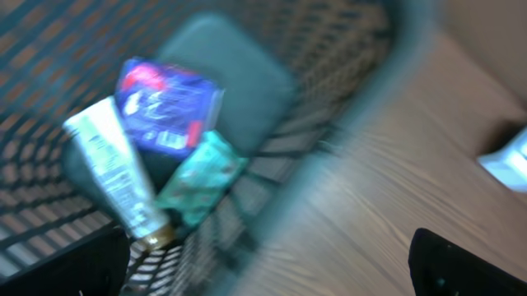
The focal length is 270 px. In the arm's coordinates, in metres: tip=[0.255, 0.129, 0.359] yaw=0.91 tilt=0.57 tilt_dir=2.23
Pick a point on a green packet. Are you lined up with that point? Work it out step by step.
Green packet: pixel (207, 172)
Spot straight below the gripper: (232, 192)
Offset right in the picture ≈ -0.035 m
Offset up in the picture ≈ 0.026 m
Picture right, in the arm's axes = (cos(yaw), sin(yaw)) = (cos(0.91), sin(0.91)) = (0.614, 0.790)
Picture up, in the arm's axes = (-sin(yaw), cos(yaw)) = (-0.790, 0.614)
Move = offset right × picture right + offset up × picture up = -0.035 × (0.614, 0.790) + 0.026 × (-0.790, 0.614) = (-0.042, -0.012) m
Target = tip + move = (0.255, 0.129) + (-0.042, -0.012) = (0.213, 0.117) m
Length of the move = √((-0.042)² + (-0.012)²) = 0.044 m
Lined up (within 0.02 m)? 0.044 ≥ 0.02, so no
